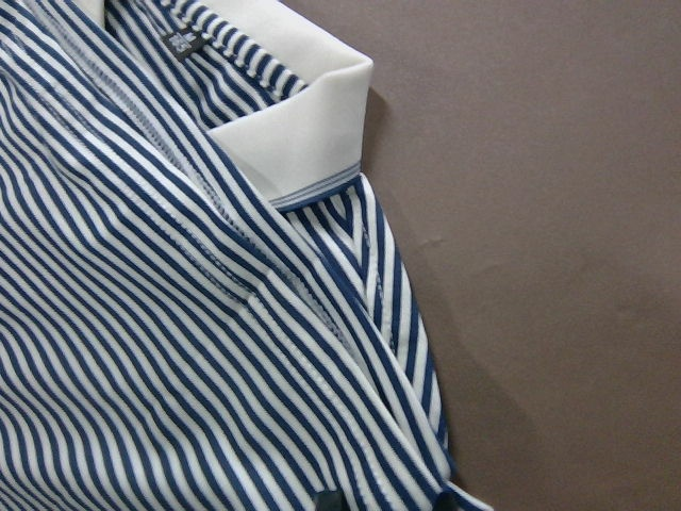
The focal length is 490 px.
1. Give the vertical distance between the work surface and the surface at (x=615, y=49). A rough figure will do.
It's 0 centimeters up.
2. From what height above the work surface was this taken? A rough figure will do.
The camera is at 17 centimeters.
